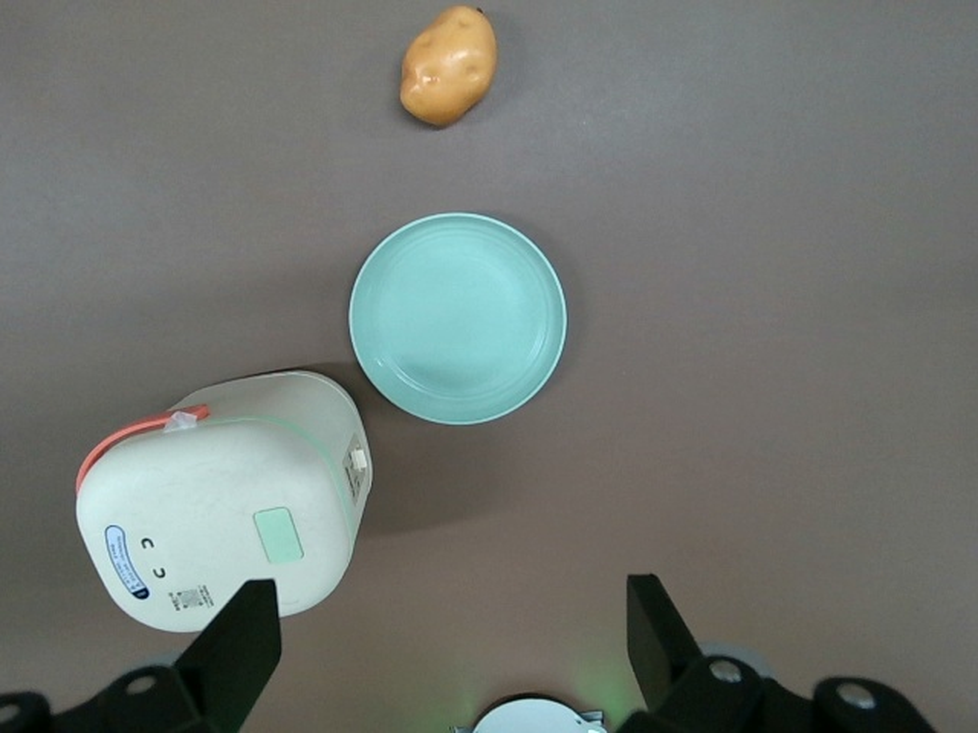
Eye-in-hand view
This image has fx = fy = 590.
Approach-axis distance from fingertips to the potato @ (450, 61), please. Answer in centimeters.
33.3 centimeters

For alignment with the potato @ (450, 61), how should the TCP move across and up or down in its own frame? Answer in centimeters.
left by 2.7 centimeters / up by 25.0 centimeters

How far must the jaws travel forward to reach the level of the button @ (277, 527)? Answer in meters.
0.256 meters

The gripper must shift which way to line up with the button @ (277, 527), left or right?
left

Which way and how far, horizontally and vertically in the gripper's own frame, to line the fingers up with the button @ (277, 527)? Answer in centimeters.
left by 14.8 centimeters / down by 9.5 centimeters

